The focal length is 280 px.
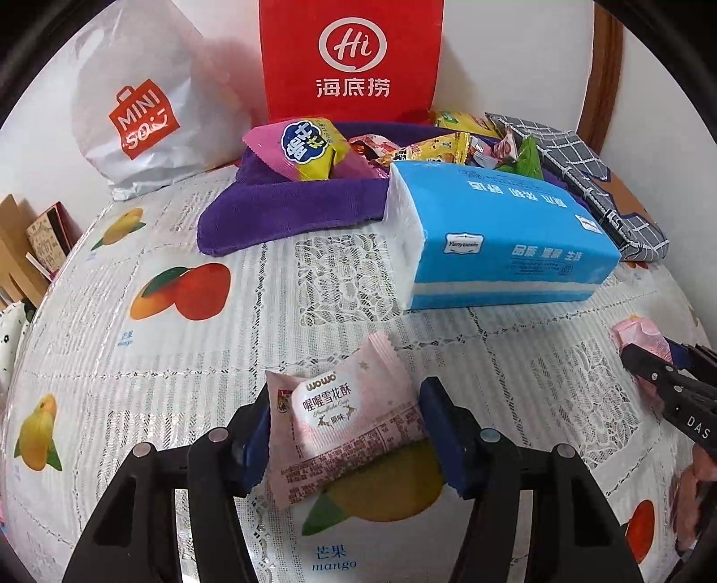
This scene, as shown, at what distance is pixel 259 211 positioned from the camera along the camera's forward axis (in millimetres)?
178

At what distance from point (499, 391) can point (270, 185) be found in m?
0.194

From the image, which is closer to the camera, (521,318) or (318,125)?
(521,318)

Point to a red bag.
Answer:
(352, 57)

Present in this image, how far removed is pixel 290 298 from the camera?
159 millimetres

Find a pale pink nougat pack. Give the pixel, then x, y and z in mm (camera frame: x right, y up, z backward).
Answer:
[344,417], at (-3, -39, -96)

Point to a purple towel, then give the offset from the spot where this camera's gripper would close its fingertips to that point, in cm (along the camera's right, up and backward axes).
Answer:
(277, 207), offset (-5.4, 10.9, -5.0)

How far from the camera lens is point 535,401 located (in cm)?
11.7

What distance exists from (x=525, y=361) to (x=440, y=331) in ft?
0.178

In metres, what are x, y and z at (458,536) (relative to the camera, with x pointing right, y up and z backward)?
(0.042, -0.090, -0.077)

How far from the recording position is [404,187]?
13.5 centimetres

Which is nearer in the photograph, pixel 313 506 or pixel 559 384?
pixel 313 506

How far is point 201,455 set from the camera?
0.197 feet

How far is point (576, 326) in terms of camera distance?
0.486ft

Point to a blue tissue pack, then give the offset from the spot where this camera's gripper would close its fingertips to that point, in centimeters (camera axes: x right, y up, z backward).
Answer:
[501,237], offset (7.0, 7.0, 1.7)

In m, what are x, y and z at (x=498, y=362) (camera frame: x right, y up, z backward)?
(0.078, -0.027, -0.133)

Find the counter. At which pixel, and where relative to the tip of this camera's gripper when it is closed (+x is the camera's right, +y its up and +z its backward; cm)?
(134, 380), offset (-12.7, -0.5, 1.1)

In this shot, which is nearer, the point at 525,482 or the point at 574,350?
the point at 525,482

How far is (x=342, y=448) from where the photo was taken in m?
0.093

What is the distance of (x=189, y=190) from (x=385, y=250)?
248 mm

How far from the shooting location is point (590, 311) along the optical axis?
156 millimetres

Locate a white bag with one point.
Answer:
(139, 108)

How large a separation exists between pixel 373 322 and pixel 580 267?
0.446 ft
